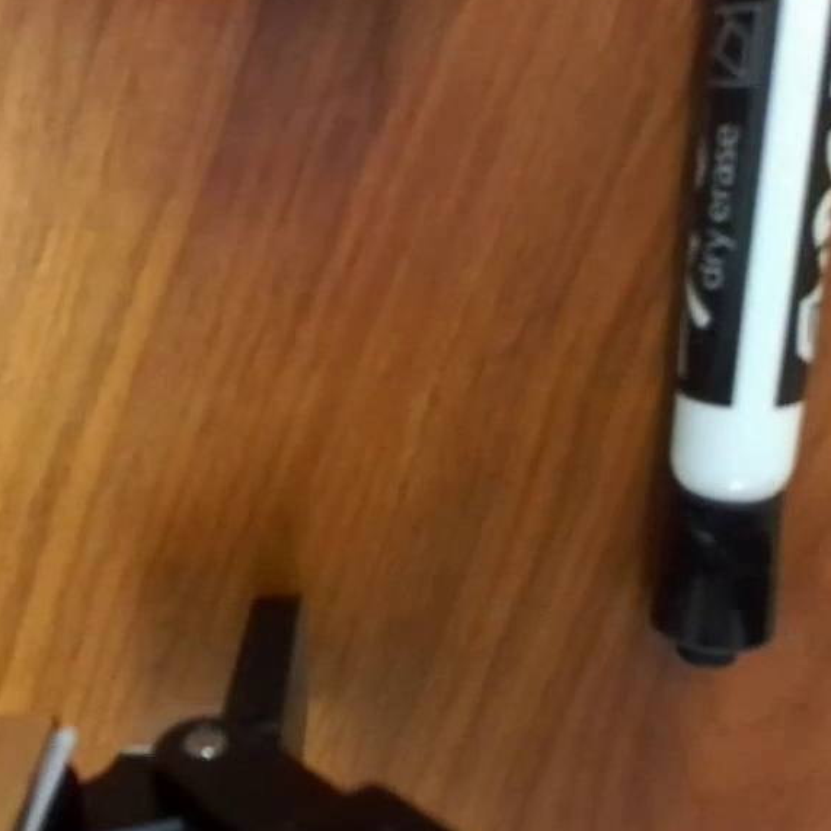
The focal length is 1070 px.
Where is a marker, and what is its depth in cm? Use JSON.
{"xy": [761, 243], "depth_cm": 13.6}
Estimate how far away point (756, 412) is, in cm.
14.4
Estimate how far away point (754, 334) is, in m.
0.140
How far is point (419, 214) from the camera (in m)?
0.142
